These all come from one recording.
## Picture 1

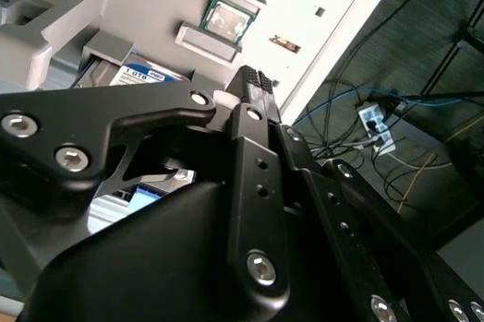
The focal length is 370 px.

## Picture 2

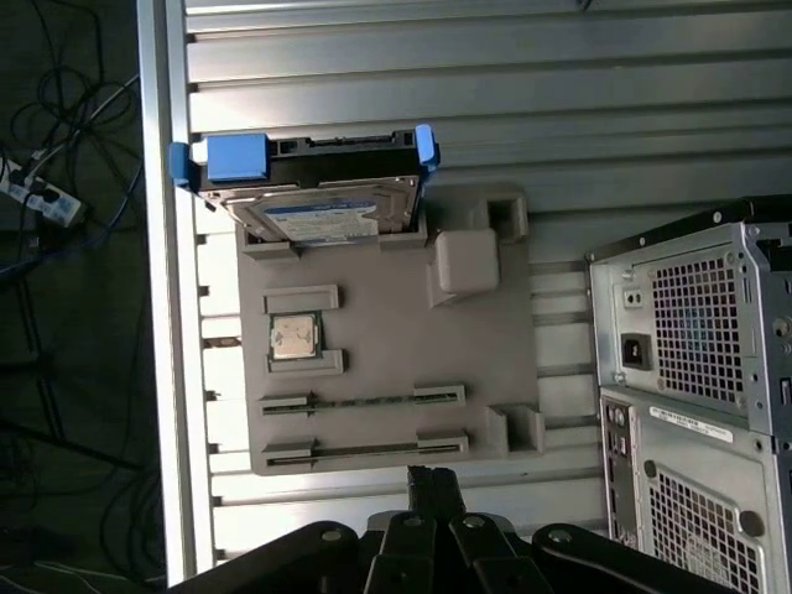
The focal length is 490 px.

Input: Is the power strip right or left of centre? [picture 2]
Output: left
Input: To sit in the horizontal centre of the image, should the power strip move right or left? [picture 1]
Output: left
